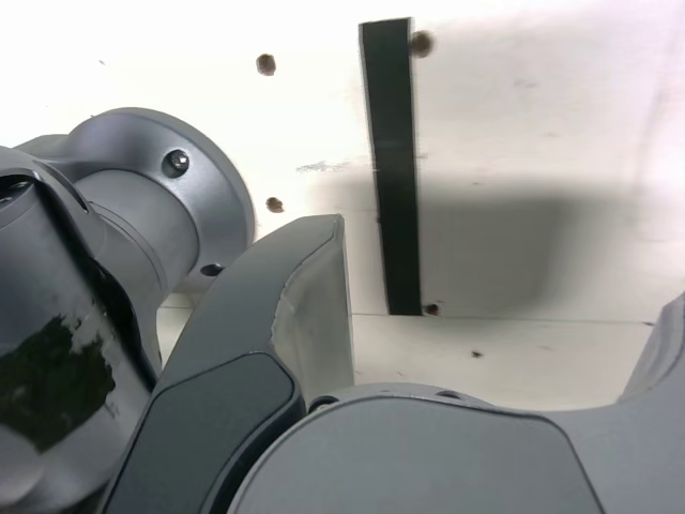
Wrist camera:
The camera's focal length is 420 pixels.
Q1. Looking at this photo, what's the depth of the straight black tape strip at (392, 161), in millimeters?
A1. The camera is 190 mm from the straight black tape strip at (392, 161).

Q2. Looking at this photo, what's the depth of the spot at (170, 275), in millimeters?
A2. The camera is 189 mm from the spot at (170, 275).

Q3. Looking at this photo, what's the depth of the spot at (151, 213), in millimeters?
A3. The camera is 182 mm from the spot at (151, 213).

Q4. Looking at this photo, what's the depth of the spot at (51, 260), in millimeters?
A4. The camera is 130 mm from the spot at (51, 260).

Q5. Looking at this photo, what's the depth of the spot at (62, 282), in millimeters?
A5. The camera is 134 mm from the spot at (62, 282).

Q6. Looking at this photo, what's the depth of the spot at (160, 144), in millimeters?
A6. The camera is 192 mm from the spot at (160, 144).

